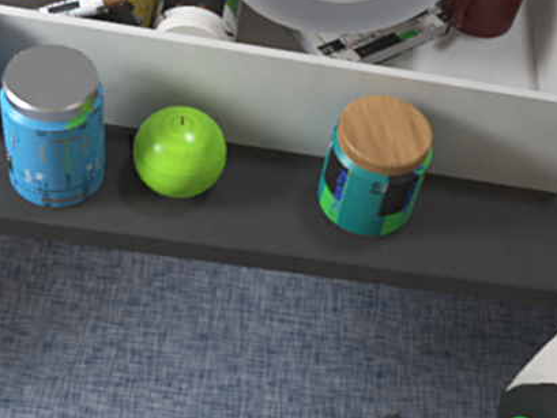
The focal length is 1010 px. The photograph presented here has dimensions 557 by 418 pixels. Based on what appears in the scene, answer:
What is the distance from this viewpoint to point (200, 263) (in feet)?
5.531

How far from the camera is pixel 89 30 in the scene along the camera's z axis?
2.803 feet

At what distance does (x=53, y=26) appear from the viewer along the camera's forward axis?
0.855 meters

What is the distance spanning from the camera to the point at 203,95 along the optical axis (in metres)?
0.905

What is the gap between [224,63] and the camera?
87.0 cm

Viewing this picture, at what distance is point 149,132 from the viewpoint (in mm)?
861

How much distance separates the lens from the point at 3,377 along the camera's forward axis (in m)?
1.521

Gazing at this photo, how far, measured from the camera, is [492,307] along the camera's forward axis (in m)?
1.707

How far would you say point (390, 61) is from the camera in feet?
3.418
